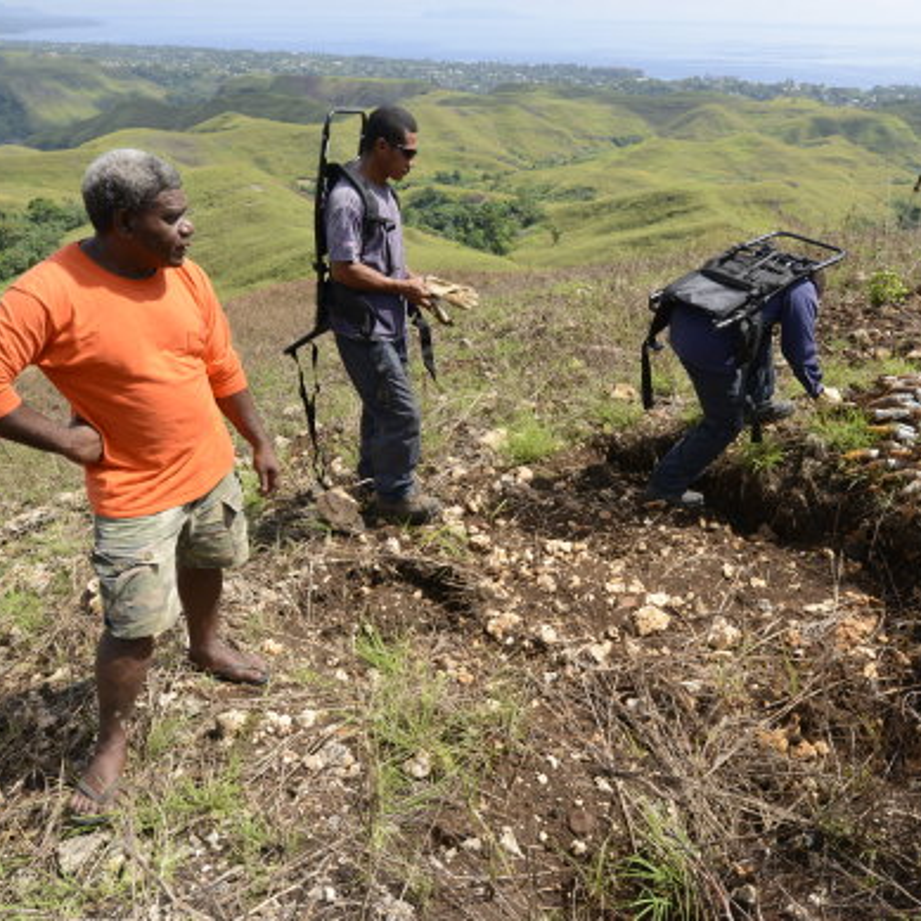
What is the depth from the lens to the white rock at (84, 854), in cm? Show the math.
Edge pixels: (56, 863), (110, 837)
Physical size parallel to the image plane ~ 20.1 cm
Size in pixels = sqrt((110 - 56)**2 + (863 - 837)**2) = 60 px
Focal length ~ 770 px
Depth = focal length * physical size / size in pixels = 770 * 20.1 / 60 = 258.0 cm
